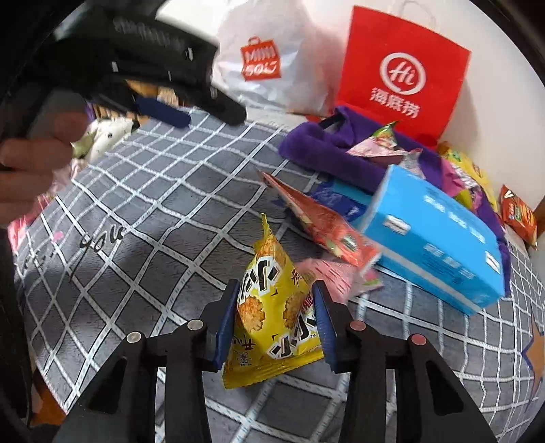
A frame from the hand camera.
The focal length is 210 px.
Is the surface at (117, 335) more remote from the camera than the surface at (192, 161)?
no
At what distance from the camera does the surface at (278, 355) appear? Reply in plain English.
About 8.9 cm from the camera.
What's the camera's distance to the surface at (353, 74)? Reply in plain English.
Roughly 29.5 cm from the viewpoint.
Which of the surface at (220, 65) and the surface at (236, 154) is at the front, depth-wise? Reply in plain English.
the surface at (236, 154)
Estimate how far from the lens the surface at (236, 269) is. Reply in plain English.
Close to 15.3 cm.
